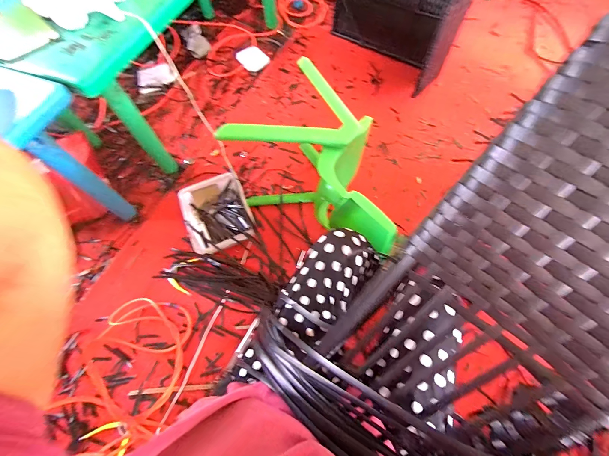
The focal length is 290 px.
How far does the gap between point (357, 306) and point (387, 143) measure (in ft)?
2.990

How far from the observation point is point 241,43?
4.893 ft

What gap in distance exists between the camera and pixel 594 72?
179mm

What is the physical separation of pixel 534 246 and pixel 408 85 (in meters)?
1.361

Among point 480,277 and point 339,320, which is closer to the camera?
point 480,277

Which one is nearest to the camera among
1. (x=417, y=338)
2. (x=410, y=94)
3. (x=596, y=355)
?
(x=596, y=355)

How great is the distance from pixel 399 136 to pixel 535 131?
109.7 cm

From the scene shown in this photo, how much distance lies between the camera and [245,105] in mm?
1365

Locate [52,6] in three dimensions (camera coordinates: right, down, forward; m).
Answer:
(-0.675, -0.593, 0.764)

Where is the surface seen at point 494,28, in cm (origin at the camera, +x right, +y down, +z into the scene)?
(104.4, -110.3, 157.2)

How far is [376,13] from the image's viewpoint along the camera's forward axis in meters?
1.454

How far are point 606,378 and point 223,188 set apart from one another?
1.067 meters

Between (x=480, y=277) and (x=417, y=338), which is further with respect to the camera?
(x=417, y=338)

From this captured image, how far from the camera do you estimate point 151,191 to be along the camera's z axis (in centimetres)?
119.5

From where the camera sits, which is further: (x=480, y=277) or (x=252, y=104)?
(x=252, y=104)

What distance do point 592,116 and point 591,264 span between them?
0.318ft

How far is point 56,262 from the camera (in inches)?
5.87

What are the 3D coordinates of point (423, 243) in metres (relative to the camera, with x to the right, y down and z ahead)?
(0.108, 0.014, 0.258)

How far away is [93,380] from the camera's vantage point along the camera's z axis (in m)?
0.860

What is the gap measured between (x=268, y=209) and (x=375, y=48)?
1.153 metres

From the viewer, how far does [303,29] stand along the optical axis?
1.586 metres

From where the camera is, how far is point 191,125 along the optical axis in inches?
50.21

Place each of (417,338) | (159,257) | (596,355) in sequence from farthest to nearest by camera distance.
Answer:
(159,257) → (417,338) → (596,355)
